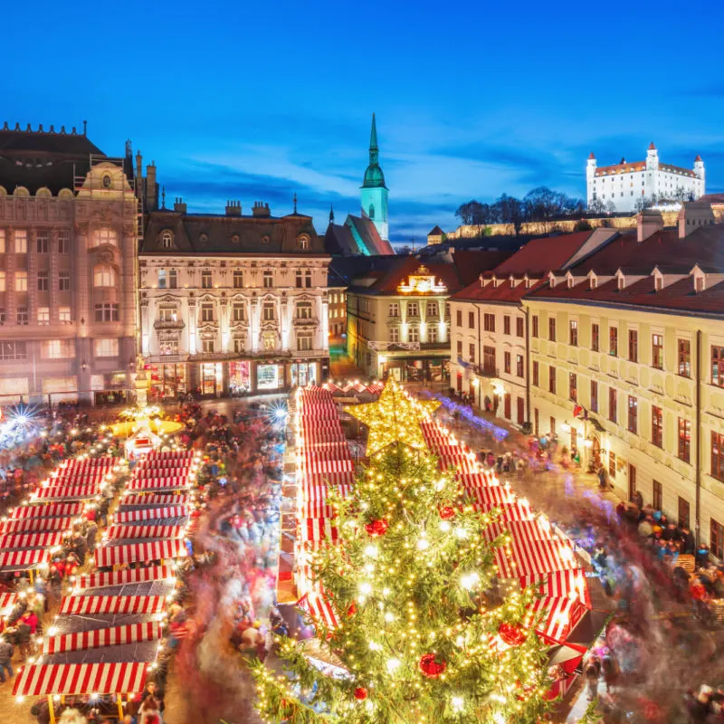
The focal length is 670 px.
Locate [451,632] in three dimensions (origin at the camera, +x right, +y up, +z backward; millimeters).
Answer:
(1064, -3225, -8039)

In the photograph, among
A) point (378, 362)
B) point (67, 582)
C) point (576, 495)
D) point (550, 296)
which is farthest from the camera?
point (378, 362)

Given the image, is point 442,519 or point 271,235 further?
point 271,235

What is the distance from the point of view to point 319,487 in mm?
20391

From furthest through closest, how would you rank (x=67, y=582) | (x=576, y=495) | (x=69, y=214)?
(x=69, y=214)
(x=576, y=495)
(x=67, y=582)

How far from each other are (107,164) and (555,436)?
3466 cm

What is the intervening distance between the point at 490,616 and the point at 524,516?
391 inches

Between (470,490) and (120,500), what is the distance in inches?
414

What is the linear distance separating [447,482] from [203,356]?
140 feet

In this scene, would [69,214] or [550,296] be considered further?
[69,214]

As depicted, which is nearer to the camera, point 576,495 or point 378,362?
point 576,495

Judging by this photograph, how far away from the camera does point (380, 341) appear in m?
55.0

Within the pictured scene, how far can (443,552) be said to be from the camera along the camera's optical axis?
27.2ft

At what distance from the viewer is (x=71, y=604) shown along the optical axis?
47.4ft

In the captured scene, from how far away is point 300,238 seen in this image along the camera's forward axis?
52.5 metres

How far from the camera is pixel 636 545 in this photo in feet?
64.4

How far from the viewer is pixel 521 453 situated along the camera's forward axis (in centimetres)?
3045

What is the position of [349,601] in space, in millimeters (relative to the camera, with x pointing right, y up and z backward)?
(-157, -3080, -8664)

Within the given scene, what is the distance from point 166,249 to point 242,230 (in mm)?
6102

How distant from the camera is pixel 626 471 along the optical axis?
2616cm

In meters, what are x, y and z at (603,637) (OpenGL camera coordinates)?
(5.22, -5.96, -14.57)

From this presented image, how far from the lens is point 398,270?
56125mm

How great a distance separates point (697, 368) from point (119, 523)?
17.8 metres
